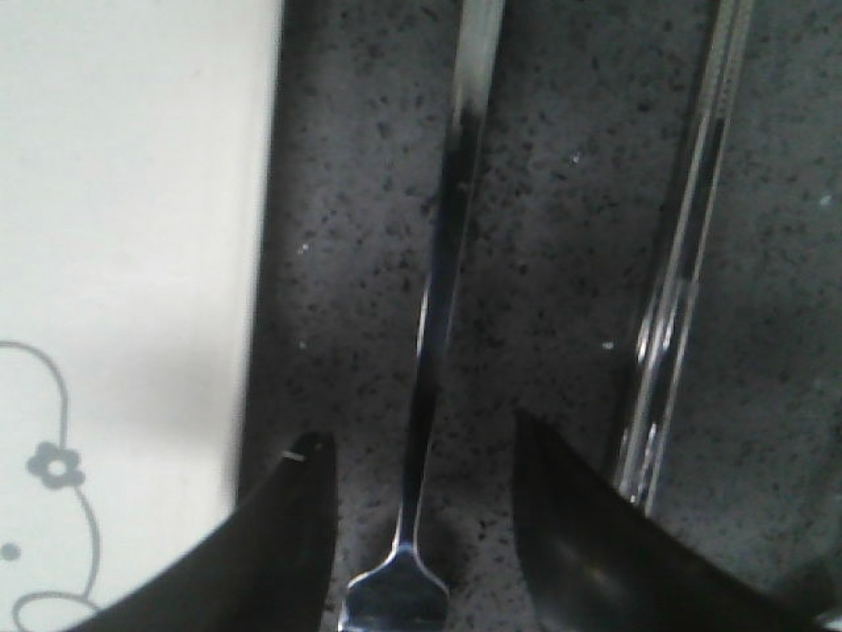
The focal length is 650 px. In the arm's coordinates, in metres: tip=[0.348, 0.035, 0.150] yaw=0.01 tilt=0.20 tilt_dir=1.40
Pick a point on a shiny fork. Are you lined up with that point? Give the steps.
Shiny fork: at (440, 303)
Spot straight below the gripper: (426, 415)
Error right in the image ≈ 0.003 m
Error up in the image ≈ 0.027 m
Image right, in the arm's axes = (cos(yaw), sin(yaw)) = (cos(0.01), sin(0.01)) = (1.000, 0.010)
Image up, in the arm's axes = (-sin(yaw), cos(yaw)) = (-0.010, 1.000)
Move = error right × image right + error up × image up = 0.003 × (1.000, 0.010) + 0.027 × (-0.010, 1.000) = (0.003, 0.027) m
New position = tip + move = (0.348, 0.035) + (0.003, 0.027) = (0.351, 0.062) m
Distance to move = √(0.003² + 0.027²) = 0.027 m
Lined up (within 0.02 m)? 0.027 ≥ 0.02, so no
